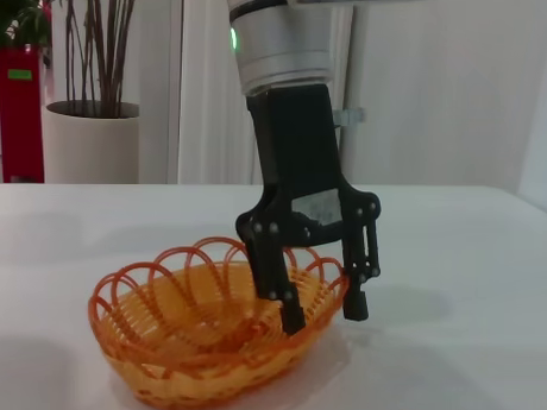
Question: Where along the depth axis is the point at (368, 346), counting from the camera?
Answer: 0.463 m

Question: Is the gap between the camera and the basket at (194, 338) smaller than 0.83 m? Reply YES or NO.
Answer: YES

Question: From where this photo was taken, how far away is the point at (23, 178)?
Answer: 2.950 m

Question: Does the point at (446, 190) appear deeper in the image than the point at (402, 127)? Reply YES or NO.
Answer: NO

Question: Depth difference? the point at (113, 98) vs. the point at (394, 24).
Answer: 0.725 m

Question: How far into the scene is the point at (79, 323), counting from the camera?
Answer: 0.469 m

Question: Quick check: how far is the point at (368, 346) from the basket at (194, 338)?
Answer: 0.112 m

